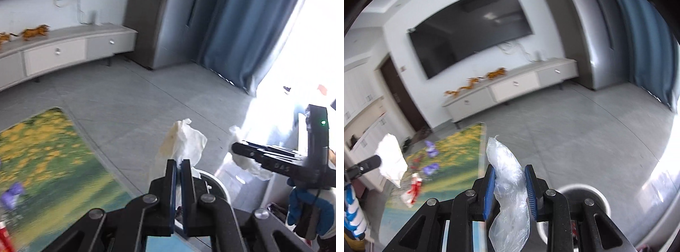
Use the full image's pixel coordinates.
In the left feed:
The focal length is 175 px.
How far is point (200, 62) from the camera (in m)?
2.308
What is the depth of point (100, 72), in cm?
154.0
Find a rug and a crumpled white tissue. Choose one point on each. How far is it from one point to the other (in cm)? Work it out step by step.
Rug: at (48, 170), depth ≈ 27.1 cm
Crumpled white tissue: at (182, 144), depth ≈ 13.5 cm
Gap in the image plane ≈ 28.4 cm
Depth gap = 27.1 − 13.5 = 13.6 cm
Straight-line distance = √(gap in the image plane² + depth gap²) = √(28.4² + 13.6²) = 31.5 cm
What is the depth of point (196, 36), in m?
2.003
